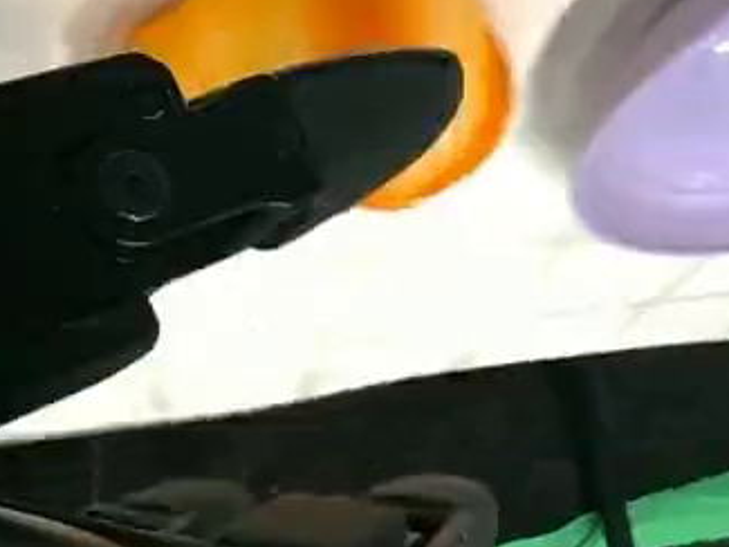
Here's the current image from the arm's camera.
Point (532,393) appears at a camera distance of 821 mm.
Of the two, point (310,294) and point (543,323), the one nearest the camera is point (310,294).
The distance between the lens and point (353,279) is 379 mm.
